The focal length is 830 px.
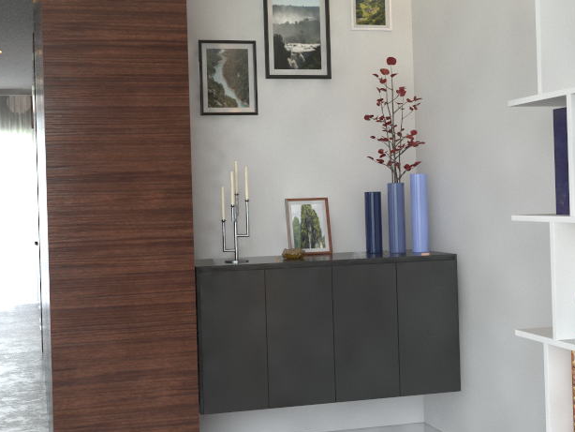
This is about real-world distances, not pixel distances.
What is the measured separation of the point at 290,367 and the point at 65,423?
91 cm

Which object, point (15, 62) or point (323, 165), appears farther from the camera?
point (15, 62)

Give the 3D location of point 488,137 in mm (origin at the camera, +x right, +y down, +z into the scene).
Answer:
(794, -313, 3346)

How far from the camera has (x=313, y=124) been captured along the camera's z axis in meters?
3.80

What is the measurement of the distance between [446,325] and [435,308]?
0.09 metres

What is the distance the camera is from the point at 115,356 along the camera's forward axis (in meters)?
3.11

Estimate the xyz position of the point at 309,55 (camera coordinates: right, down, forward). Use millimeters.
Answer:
(100, -733, 3785)

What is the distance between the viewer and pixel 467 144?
138 inches

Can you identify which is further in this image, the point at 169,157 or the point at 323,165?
the point at 323,165

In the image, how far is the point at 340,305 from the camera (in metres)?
3.42

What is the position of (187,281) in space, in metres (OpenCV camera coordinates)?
(-0.39, 0.25, 3.19)

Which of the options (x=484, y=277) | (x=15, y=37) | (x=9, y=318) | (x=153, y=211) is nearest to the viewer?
(x=153, y=211)

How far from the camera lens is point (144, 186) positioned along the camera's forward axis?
3.13m

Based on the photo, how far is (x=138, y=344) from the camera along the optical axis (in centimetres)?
314

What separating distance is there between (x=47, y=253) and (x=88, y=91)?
67cm

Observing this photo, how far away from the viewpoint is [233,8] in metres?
3.68

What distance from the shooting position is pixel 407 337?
3515 mm

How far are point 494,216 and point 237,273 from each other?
104cm

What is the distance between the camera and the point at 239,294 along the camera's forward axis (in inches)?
130

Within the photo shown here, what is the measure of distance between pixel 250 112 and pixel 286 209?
1.52 ft

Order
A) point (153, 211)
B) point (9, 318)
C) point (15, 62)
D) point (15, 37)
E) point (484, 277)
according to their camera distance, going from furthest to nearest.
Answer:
point (9, 318) > point (15, 62) > point (15, 37) > point (484, 277) > point (153, 211)

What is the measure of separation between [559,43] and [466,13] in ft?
3.37
